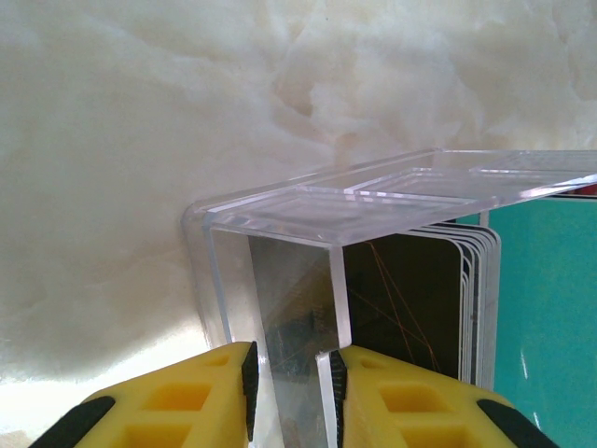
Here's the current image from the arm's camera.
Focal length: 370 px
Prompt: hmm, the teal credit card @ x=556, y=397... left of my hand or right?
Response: right

